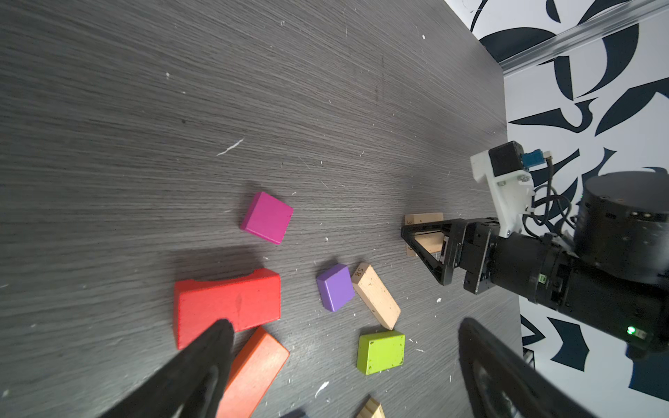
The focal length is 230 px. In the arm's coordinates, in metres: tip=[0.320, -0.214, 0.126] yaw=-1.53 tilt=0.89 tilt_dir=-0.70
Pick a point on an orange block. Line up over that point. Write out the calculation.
Orange block: pixel (257, 365)
Going straight down, the gripper lands at: (262, 295)
Gap right in the picture ≈ 0.005 m (measured in the arm's xy plane; from this camera angle, the point appears left of the landing spot)
Gap up in the picture ≈ -0.048 m
Picture right, in the arm's axes = (cos(yaw), sin(yaw)) = (cos(-1.53), sin(-1.53)) = (0.041, -0.999)
Picture up, in the arm's axes = (-sin(yaw), cos(yaw)) = (0.999, 0.041)
Move = gap right · picture right + gap up · picture up = 0.005 · (0.041, -0.999) + (-0.048) · (0.999, 0.041) = (-0.048, -0.007) m
Target = tip + move = (0.320, -0.214) + (-0.048, -0.007) = (0.272, -0.221) m
Distance to move = √((-0.048)² + (-0.007)²) = 0.049 m
Already lined up (within 0.02 m)? 0.049 ≥ 0.02, so no
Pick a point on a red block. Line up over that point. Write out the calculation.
Red block: pixel (228, 300)
Going straight down, the gripper lands at: (262, 295)
Gap right in the picture ≈ -0.020 m
Gap up in the picture ≈ 0.000 m
Picture right, in the arm's axes = (cos(yaw), sin(yaw)) = (cos(-1.53), sin(-1.53)) = (0.041, -0.999)
Picture up, in the arm's axes = (-sin(yaw), cos(yaw)) = (0.999, 0.041)
Move = gap right · picture right + gap up · picture up = -0.020 · (0.041, -0.999) + 0.000 · (0.999, 0.041) = (-0.001, 0.020) m
Target = tip + move = (0.320, -0.214) + (-0.001, 0.020) = (0.319, -0.194) m
Distance to move = √((-0.001)² + 0.020²) = 0.02002 m
Already lined up (within 0.02 m)? 0.02002 ≥ 0.02, so no
